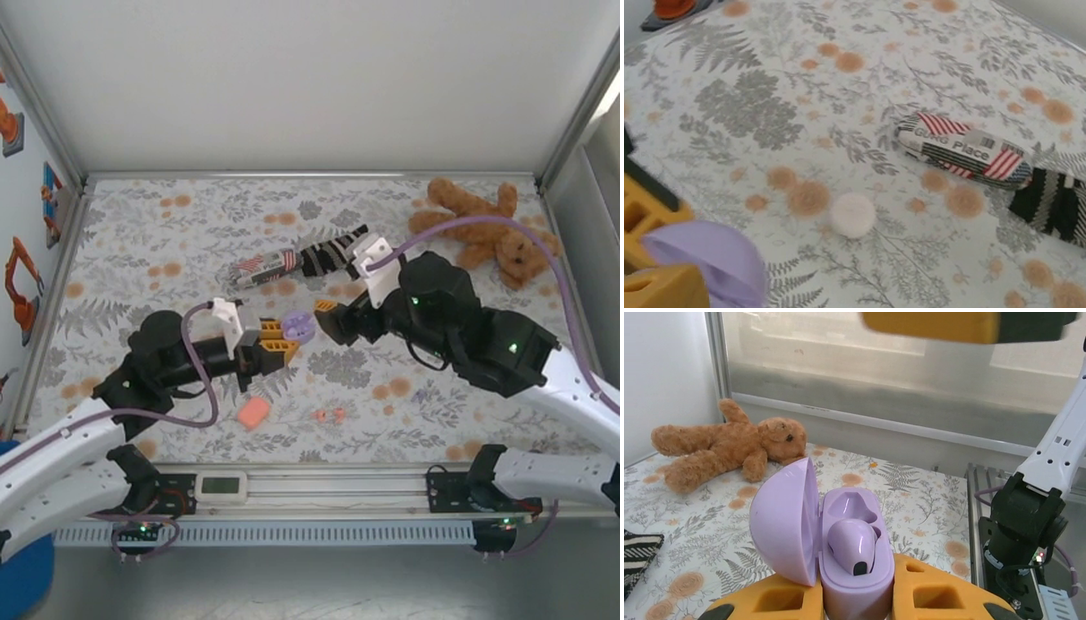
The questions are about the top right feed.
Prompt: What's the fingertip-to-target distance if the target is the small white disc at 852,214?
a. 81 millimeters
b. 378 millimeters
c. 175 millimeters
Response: b.

